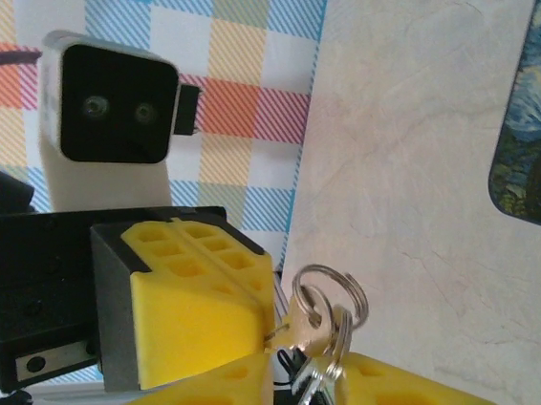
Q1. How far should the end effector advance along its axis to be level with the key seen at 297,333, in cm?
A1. It's 0.8 centimeters.

